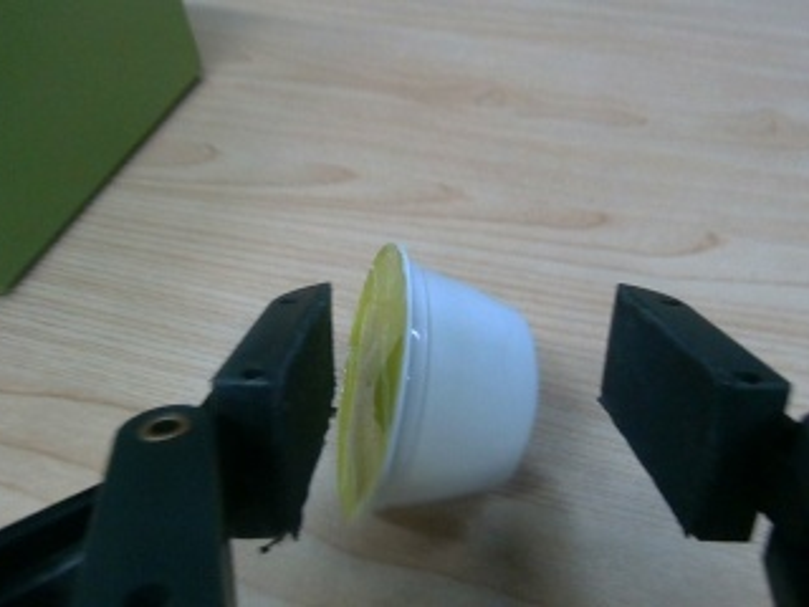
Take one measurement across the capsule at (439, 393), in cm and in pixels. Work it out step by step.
True size ≈ 4.1 cm
Opposite edges: (420, 501), (459, 281)
Apparent size = √((459 - 420)² + (501 - 281)²) = 223 px
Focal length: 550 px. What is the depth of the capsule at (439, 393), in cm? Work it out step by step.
Distance = focal length × true size / apparent size = 550 × 4.1 / 223 = 10.1 cm
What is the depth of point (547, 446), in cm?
12.6
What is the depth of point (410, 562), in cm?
11.1
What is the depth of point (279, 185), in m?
0.183
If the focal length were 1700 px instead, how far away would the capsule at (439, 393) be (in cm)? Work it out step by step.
Distance = focal length × true size / apparent size = 1700 × 4.1 / 223 = 31.3 cm
